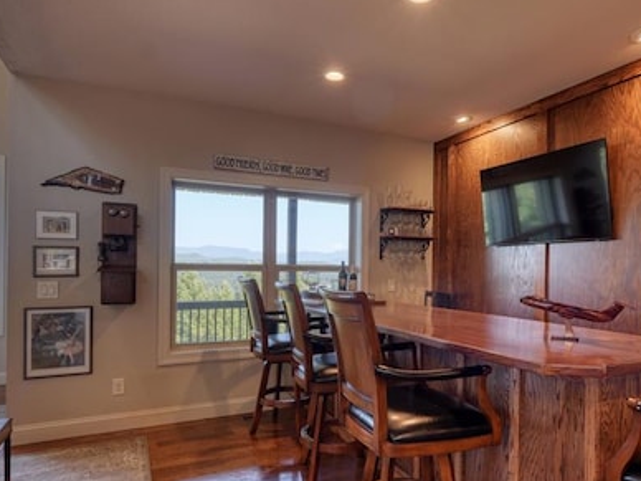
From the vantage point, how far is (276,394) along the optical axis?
12.4ft

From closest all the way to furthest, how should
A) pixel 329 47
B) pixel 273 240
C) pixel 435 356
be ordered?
pixel 435 356 < pixel 329 47 < pixel 273 240

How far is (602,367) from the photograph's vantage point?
3.95ft

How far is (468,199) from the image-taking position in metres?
4.29

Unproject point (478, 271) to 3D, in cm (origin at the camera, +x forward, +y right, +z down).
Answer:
(411, 151, 30)

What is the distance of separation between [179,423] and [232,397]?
0.45 meters

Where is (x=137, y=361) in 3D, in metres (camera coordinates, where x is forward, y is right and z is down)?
(3.68, -1.39, 0.96)

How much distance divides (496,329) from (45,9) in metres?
2.86

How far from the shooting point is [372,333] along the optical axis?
5.14ft

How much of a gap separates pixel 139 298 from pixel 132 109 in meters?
1.46

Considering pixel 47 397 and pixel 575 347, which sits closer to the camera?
pixel 575 347

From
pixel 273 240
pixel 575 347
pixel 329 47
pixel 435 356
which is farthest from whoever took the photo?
pixel 273 240

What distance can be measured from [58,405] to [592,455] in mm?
3528

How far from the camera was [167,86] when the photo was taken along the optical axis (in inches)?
144

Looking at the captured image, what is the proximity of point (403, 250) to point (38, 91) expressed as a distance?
128 inches

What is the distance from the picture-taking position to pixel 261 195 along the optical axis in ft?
13.9

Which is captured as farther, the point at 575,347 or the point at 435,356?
the point at 435,356

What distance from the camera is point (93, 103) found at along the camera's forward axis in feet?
12.1

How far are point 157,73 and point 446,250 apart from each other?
2.96 meters

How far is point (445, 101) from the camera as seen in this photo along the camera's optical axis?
12.0 feet

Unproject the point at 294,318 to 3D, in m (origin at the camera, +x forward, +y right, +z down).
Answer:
(2.61, -0.13, 0.45)

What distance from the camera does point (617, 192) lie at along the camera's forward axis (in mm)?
2844

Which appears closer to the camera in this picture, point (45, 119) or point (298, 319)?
point (298, 319)
